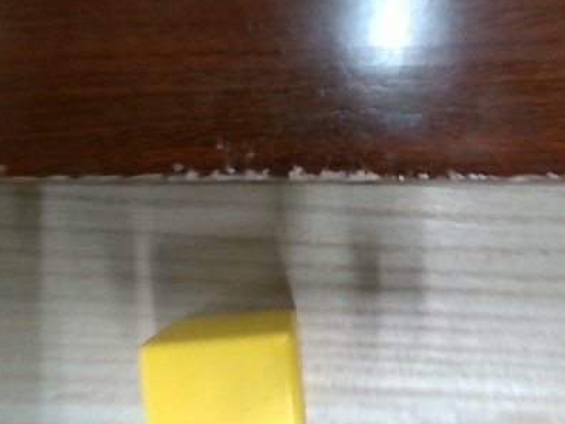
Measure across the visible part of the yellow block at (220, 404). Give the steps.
Actual size ≈ 4.6 cm
Endpoints: (144, 412), (302, 396)
Size in pixels = √((302 - 144)² + (412 - 396)²) = 159 px
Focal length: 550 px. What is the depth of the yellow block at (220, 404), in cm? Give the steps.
Depth = focal length · actual size / size in pixels = 550 · 4.6 / 159 = 15.9 cm
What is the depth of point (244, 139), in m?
0.13
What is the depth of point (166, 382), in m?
0.16
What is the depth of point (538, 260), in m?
0.22
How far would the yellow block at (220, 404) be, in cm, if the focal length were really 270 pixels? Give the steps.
Depth = focal length · actual size / size in pixels = 270 · 4.6 / 159 = 7.8 cm
